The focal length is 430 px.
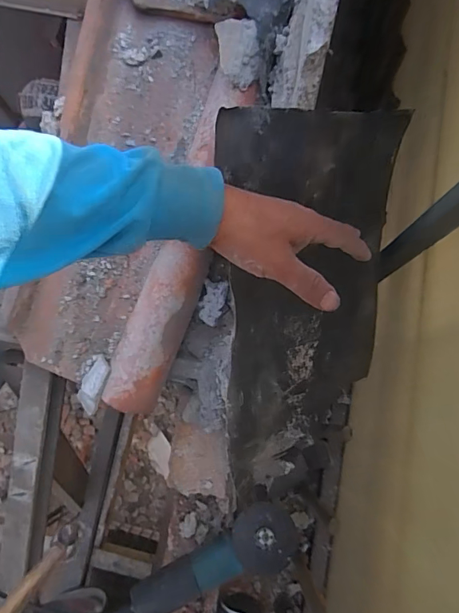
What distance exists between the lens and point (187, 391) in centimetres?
59.6

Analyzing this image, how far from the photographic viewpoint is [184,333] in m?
0.552

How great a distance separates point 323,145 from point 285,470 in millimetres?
466

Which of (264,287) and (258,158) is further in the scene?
(264,287)

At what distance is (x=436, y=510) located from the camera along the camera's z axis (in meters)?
0.930

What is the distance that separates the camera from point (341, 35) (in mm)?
973

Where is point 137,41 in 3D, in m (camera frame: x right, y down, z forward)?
(-0.106, -0.304, 0.494)

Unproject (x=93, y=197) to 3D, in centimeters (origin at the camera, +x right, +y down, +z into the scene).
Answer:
(-8.5, -6.8, 26.9)

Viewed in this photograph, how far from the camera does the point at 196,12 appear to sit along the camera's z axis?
478 mm

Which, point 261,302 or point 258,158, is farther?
point 261,302

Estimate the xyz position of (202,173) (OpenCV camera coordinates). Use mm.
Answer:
(-19, -96, 313)

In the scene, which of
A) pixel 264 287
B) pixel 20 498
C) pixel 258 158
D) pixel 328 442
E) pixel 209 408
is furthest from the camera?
pixel 328 442

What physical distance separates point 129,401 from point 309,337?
0.764 ft

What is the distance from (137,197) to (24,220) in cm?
7.1

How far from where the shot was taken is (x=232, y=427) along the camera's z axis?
0.513m

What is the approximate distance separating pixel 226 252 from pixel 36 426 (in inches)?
18.25

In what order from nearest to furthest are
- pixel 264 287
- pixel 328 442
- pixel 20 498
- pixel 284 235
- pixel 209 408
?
pixel 284 235, pixel 264 287, pixel 209 408, pixel 20 498, pixel 328 442

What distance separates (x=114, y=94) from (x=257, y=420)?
423mm

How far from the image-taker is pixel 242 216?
0.311 m

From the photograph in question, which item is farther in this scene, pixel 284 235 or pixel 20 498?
pixel 20 498

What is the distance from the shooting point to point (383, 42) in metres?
1.028

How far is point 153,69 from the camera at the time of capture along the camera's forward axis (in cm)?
49.4

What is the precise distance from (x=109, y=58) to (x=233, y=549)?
72.2 centimetres
